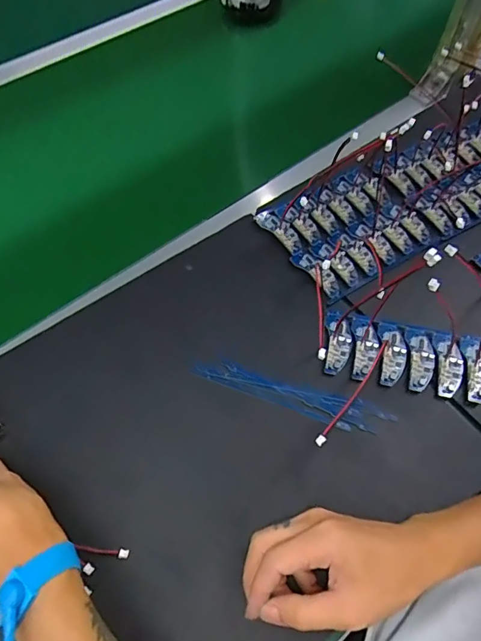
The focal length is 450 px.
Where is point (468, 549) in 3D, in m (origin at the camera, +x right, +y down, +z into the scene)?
(0.159, 0.160, 0.317)

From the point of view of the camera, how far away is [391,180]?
547 mm

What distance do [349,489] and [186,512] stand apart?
140mm

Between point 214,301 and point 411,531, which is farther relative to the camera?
point 214,301

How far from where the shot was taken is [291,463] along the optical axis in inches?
15.71

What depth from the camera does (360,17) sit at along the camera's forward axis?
1080mm

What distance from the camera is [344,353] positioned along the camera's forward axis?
440 millimetres

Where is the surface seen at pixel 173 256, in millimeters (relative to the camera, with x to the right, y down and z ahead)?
(-74, -71, 501)

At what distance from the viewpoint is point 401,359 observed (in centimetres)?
43.4

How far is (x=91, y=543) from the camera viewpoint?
36.4 cm

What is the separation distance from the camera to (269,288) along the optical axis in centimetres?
48.8

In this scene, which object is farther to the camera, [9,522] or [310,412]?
[310,412]

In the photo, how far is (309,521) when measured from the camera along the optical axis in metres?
0.328

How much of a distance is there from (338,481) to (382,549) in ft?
0.280

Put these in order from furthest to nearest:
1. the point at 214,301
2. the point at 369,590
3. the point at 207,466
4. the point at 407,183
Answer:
the point at 407,183 → the point at 214,301 → the point at 207,466 → the point at 369,590

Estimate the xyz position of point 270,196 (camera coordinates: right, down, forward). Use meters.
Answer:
(0.037, -0.151, 0.552)

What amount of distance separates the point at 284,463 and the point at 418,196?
0.343m

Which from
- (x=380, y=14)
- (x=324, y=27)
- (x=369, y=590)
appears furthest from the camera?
(x=324, y=27)

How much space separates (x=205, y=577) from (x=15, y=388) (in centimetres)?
24.3

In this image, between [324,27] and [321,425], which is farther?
[324,27]

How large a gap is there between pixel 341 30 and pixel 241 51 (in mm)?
465

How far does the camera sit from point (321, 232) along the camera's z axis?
1.677ft

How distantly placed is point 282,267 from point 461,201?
232 millimetres
